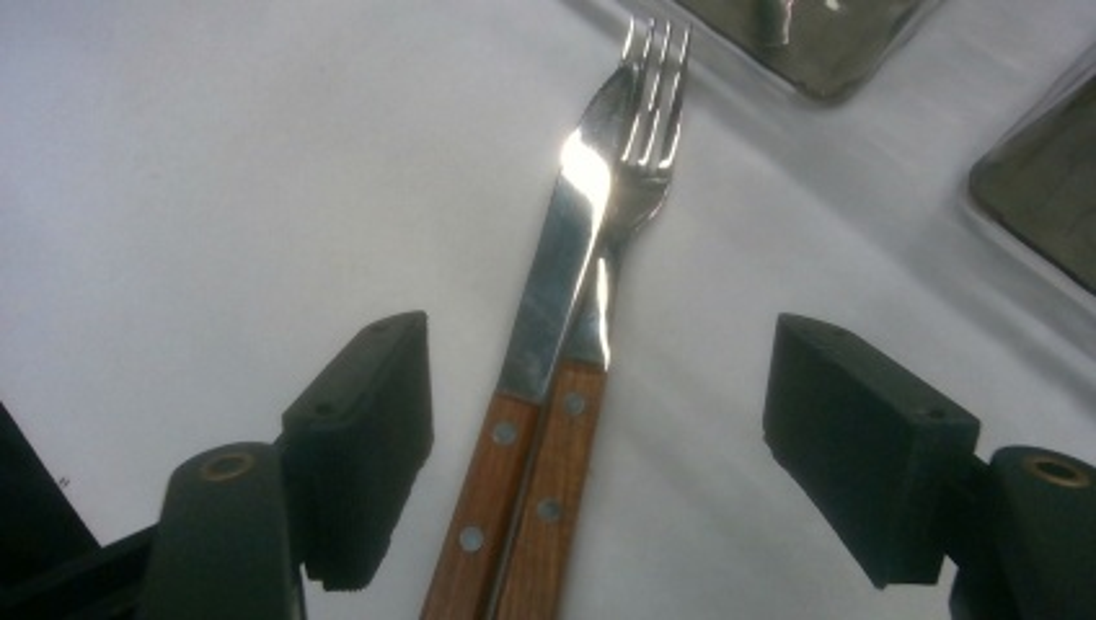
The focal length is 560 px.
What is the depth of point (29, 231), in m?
0.186
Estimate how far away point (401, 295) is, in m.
0.168
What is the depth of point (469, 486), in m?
0.143
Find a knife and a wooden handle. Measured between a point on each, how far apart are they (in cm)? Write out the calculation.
Knife: pixel (474, 548), depth ≈ 13.9 cm
Wooden handle: pixel (554, 497), depth ≈ 13.9 cm
Difference in the image plane ≈ 2.4 cm
Depth difference = 13.9 - 13.9 = 0.0 cm
Total distance = √(difference in the image plane² + depth difference²) = √(2.4² + 0.0²) = 2.4 cm
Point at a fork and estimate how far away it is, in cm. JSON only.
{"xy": [531, 590], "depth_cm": 13.5}
